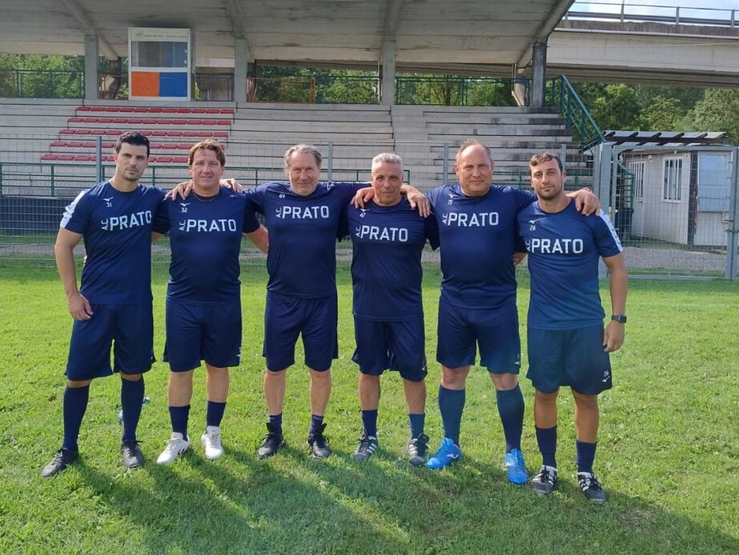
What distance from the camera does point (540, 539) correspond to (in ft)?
11.2

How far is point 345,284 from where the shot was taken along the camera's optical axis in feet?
37.4

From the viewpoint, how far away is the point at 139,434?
15.4 ft

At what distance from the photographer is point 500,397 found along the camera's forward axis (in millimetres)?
4292

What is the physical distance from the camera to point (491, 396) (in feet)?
18.6

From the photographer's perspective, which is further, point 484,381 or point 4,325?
point 4,325

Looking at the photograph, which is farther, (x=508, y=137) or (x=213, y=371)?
(x=508, y=137)

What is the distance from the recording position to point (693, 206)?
51.8 feet

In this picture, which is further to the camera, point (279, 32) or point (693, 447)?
point (279, 32)

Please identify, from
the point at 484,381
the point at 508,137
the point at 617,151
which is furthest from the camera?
the point at 508,137

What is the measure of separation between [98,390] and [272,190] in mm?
2363

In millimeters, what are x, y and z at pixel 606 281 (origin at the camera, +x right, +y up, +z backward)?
(4088, -76, -12107)

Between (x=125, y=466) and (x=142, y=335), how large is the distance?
79 centimetres

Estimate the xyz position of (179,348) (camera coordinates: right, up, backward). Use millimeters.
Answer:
(-1200, -446, -4438)

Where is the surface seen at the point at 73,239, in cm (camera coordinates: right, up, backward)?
(-179, 23, -425)

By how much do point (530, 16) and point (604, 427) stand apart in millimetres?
19402

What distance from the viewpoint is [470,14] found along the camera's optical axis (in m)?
21.7

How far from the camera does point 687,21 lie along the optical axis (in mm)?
29508

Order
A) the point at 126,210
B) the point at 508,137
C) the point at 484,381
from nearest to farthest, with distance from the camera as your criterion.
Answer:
1. the point at 126,210
2. the point at 484,381
3. the point at 508,137

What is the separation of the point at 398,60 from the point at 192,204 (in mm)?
24803

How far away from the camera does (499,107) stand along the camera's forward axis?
2384cm

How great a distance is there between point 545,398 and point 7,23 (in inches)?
1009

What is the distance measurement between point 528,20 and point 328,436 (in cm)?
2020
